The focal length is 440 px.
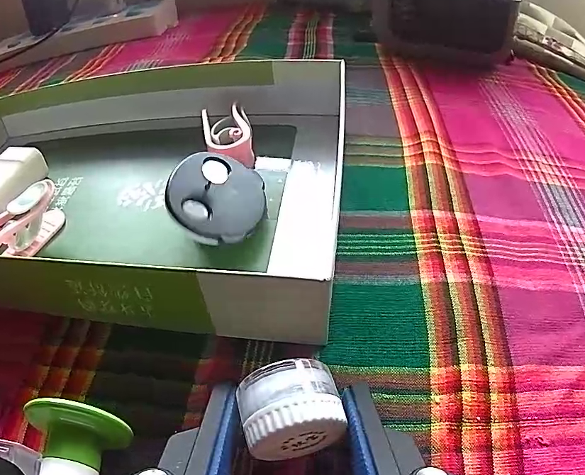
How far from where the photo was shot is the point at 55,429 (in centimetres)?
9.8

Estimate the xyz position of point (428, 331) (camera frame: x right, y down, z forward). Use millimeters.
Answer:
(48, 32, 145)

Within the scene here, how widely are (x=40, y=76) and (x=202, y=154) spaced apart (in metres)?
0.329

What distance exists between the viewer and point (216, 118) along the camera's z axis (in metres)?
0.243

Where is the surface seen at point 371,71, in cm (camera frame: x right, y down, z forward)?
(5.9, -12.5, 30.8)

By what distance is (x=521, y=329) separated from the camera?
0.143m

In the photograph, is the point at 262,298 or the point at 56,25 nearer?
the point at 262,298

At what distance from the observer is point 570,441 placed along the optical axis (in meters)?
0.110

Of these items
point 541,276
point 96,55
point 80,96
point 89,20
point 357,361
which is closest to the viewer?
point 357,361

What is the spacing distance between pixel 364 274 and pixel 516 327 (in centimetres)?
6.2

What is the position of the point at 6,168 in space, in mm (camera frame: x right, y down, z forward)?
(-155, -42, 200)

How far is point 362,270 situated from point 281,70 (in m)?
0.123

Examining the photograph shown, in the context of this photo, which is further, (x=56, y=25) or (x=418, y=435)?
(x=56, y=25)

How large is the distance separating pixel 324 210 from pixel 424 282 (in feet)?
0.176

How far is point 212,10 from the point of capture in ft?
1.535

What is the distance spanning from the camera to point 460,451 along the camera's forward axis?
11.2cm

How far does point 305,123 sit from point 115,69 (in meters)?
0.214

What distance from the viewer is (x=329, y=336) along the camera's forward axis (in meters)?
0.145

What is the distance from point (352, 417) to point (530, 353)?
0.257 ft

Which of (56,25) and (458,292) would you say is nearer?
(458,292)

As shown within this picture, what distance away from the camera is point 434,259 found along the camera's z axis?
16.8cm

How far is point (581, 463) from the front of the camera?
10.4 centimetres

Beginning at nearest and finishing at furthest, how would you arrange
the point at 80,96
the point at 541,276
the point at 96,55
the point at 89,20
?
the point at 541,276 < the point at 80,96 < the point at 96,55 < the point at 89,20
